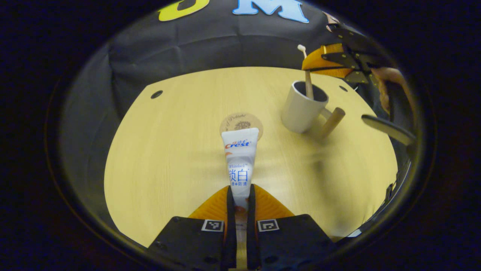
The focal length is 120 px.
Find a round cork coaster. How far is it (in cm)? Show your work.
Pixel: (239, 121)
Opposite edges: (222, 121), (262, 128)
Apparent size = sqrt((262 - 222)^2 + (128 - 121)^2) = 41 px
Physical size: about 9.9 cm
Depth = focal length * physical size / apparent size = 120 * 9.9 / 41 = 29.0 cm
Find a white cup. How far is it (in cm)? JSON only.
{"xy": [303, 108], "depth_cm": 20.1}
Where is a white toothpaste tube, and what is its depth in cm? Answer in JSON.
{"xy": [239, 139], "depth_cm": 14.9}
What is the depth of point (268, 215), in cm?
8.1
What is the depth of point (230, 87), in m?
0.38
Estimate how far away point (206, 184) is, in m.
0.20
